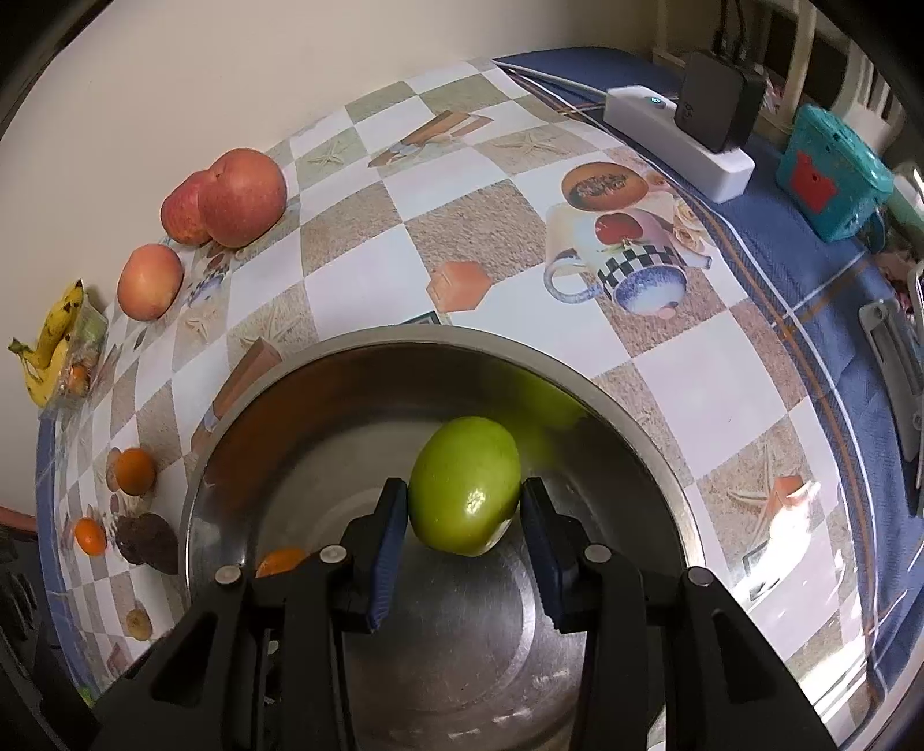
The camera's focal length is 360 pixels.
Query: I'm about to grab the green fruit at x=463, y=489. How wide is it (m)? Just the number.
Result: 0.035
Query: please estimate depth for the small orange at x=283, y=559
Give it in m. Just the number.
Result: 0.130
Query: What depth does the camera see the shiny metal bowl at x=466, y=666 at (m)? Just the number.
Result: 0.118
